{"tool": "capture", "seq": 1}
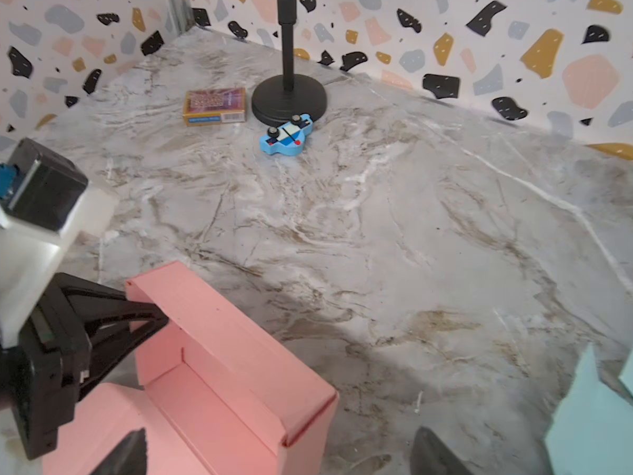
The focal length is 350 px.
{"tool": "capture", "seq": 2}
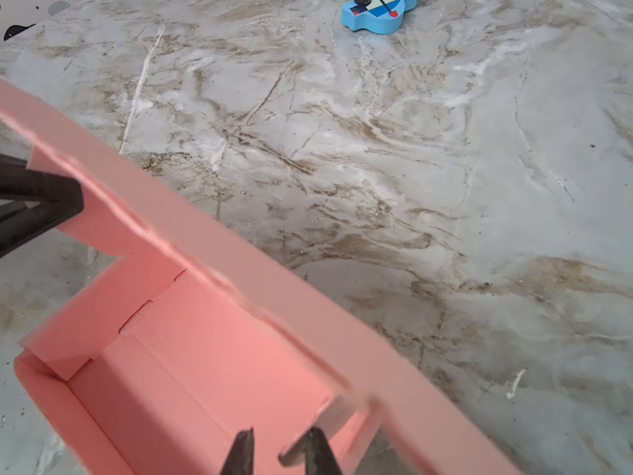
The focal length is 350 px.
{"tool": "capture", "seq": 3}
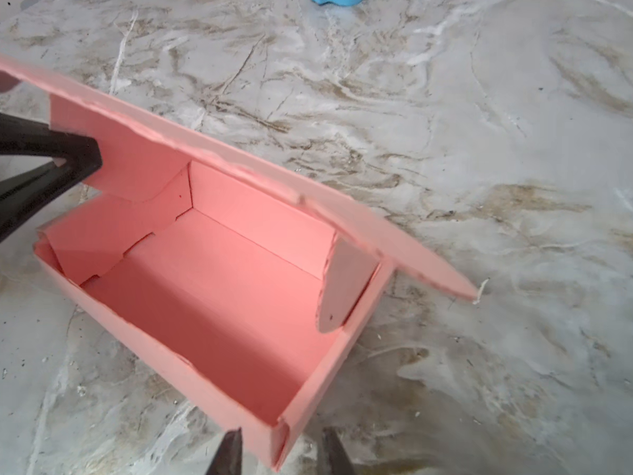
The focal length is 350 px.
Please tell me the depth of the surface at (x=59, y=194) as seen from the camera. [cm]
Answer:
16.2
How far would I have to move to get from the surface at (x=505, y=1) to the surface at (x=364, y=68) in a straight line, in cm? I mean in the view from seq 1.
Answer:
21.0
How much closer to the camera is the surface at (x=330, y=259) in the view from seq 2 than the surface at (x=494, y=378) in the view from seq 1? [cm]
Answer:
7.8
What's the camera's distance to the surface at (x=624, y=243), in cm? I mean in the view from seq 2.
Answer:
23.8
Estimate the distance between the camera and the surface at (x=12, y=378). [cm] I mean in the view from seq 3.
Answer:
19.5
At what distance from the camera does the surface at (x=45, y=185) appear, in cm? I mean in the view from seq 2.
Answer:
13.2
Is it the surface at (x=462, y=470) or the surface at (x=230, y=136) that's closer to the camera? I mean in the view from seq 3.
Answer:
surface at (x=462, y=470)
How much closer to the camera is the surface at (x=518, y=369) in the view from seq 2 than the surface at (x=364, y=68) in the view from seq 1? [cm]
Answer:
41.7
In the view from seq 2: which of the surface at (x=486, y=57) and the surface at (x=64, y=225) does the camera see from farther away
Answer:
surface at (x=486, y=57)
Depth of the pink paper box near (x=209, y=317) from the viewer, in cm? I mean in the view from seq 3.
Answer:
20.7
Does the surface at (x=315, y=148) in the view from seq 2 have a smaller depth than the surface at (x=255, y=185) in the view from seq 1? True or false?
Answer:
true
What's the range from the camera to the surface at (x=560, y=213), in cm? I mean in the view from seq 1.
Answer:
43.0
